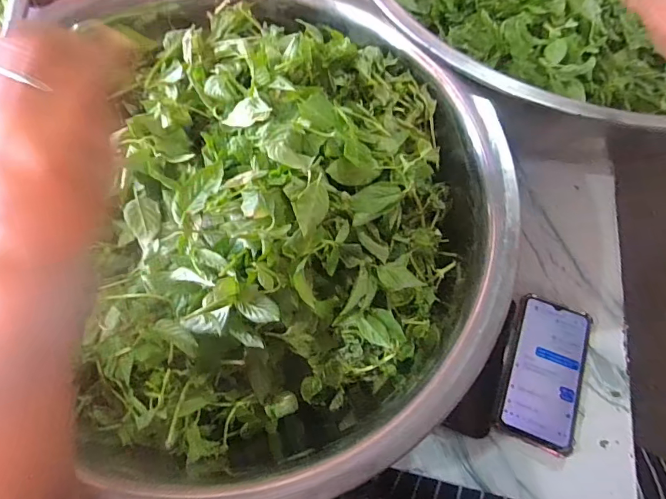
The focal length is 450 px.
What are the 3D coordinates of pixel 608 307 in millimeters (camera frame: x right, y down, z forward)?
(333, 70, 570)

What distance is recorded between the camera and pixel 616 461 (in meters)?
0.499

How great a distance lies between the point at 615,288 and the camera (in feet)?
1.931

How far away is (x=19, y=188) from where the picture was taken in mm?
187

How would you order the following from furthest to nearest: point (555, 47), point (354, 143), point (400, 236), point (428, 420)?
point (555, 47) > point (400, 236) > point (354, 143) > point (428, 420)

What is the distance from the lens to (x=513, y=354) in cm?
52.8

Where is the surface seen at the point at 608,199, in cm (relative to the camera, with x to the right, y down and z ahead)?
(37.6, -6.9, 64.2)

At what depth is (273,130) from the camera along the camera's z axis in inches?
16.03

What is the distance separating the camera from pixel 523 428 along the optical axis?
1.620 feet

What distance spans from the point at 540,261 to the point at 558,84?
22.0 cm

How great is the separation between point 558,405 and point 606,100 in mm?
398

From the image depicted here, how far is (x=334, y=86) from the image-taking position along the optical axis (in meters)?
0.464

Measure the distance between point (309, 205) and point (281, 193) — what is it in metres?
0.026

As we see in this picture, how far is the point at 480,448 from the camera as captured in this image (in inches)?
19.36

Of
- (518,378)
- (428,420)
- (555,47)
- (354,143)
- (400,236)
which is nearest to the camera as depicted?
(428,420)

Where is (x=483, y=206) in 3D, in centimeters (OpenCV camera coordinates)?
(14.6, -4.3, 45.1)

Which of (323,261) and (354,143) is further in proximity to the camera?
(354,143)

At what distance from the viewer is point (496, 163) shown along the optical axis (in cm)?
44.9

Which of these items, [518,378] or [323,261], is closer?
[323,261]

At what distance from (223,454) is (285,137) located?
11.61 inches

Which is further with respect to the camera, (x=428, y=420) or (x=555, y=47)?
(x=555, y=47)

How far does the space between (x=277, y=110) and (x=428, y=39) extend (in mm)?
204

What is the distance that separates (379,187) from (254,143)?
12.1 centimetres
